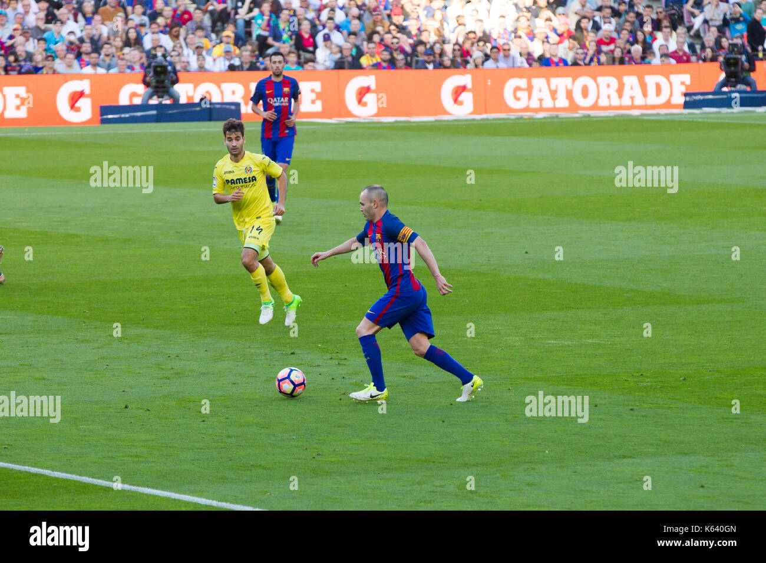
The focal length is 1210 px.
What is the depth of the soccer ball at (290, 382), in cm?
950.8
